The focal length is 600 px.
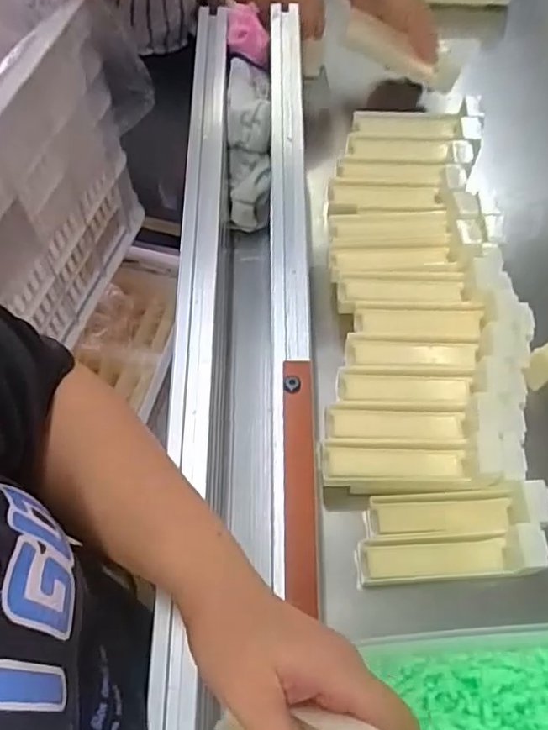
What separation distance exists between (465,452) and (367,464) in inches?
3.33

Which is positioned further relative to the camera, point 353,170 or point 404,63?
point 404,63

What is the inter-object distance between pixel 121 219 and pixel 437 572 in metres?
0.639

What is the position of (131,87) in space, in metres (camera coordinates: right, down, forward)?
(-0.170, -0.328, 0.770)

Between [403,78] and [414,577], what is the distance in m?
0.615

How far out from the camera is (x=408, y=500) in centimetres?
49.7

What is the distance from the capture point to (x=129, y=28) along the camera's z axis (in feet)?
2.309

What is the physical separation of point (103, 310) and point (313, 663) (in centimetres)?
93.6

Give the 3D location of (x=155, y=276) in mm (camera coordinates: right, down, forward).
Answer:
(-216, -156, 1133)

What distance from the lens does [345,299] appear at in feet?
1.908

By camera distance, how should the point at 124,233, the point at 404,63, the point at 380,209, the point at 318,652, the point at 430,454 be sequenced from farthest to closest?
the point at 124,233 → the point at 404,63 → the point at 380,209 → the point at 430,454 → the point at 318,652

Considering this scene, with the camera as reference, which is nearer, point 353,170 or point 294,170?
point 294,170

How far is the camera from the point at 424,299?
0.574m

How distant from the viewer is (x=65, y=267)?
76.4 centimetres

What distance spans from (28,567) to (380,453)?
1.030 feet

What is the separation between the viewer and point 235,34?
615 millimetres

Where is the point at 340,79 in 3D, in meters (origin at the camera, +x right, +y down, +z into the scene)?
(0.086, -0.357, 0.810)

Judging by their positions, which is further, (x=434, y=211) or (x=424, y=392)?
(x=434, y=211)

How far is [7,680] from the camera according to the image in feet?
0.715

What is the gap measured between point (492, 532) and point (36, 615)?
0.373m

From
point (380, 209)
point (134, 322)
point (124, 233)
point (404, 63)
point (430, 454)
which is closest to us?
point (430, 454)

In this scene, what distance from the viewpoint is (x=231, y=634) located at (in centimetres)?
24.7

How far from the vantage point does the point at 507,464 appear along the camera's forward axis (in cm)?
47.2
